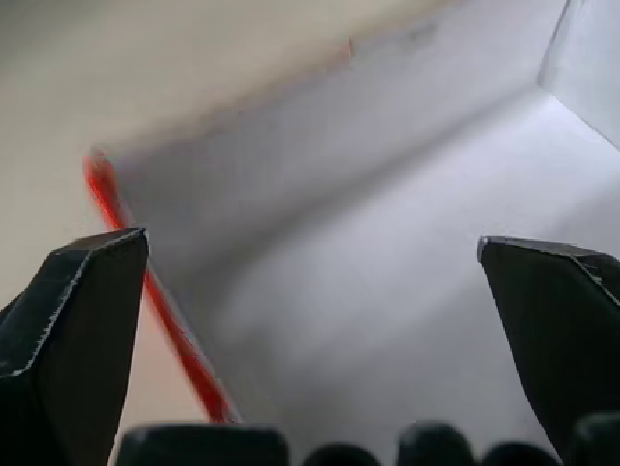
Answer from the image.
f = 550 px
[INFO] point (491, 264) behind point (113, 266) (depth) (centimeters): 2.4
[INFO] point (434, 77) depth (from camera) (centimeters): 20.0
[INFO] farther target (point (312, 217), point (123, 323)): point (312, 217)
